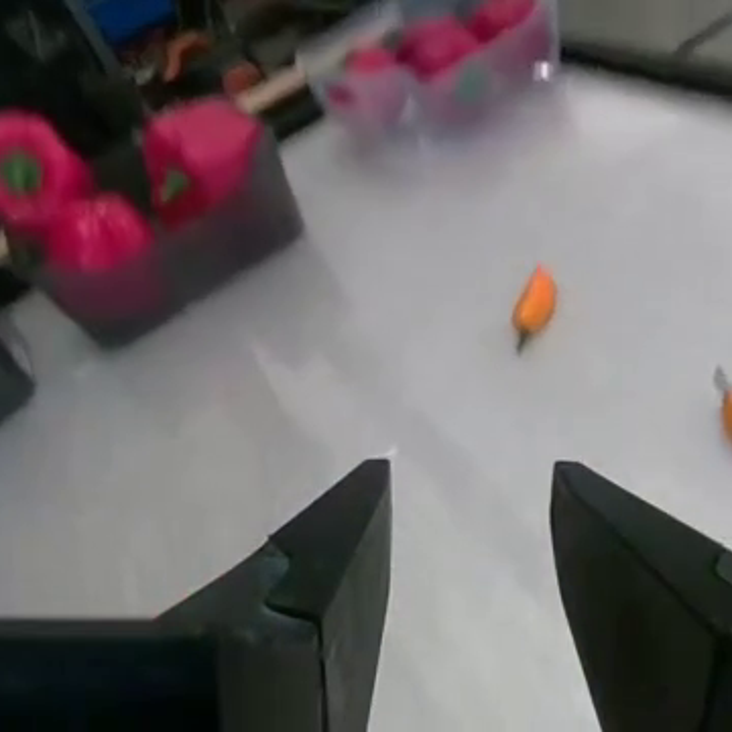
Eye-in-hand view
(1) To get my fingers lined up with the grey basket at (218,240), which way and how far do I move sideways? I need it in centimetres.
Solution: Left 14.9 cm
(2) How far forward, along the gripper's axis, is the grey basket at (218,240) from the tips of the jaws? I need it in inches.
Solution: Approximately 14.6 in
